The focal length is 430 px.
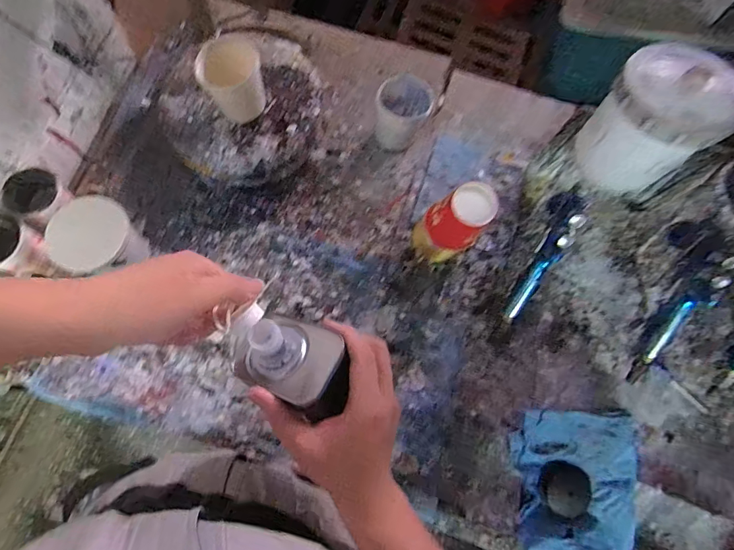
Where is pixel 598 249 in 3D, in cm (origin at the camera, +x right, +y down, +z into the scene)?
(32.3, -3.6, 63.2)

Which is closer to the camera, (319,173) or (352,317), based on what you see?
(352,317)

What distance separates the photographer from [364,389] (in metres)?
0.351

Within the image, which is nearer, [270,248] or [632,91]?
[632,91]

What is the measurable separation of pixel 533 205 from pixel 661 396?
0.997 ft

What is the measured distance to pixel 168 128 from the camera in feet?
1.872

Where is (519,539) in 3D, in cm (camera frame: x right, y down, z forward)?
(17.8, 31.2, 52.2)

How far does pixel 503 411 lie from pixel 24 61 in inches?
28.52

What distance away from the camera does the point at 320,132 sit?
2.159 feet

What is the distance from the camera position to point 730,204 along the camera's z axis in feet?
1.458

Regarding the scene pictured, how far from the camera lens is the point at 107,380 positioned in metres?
0.531

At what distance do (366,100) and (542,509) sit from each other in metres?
0.616

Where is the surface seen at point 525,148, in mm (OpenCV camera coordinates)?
(241, -197, 684)

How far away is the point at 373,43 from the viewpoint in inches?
27.32

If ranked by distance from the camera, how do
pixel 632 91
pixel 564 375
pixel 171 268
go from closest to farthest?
1. pixel 171 268
2. pixel 632 91
3. pixel 564 375

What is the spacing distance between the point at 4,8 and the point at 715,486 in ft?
3.288

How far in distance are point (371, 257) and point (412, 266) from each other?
59mm

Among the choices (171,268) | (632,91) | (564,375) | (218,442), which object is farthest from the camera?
(564,375)

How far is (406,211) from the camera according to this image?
0.632m

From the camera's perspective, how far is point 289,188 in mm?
632

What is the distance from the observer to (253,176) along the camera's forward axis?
578mm

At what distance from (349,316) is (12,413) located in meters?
1.202

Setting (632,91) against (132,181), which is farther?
(132,181)
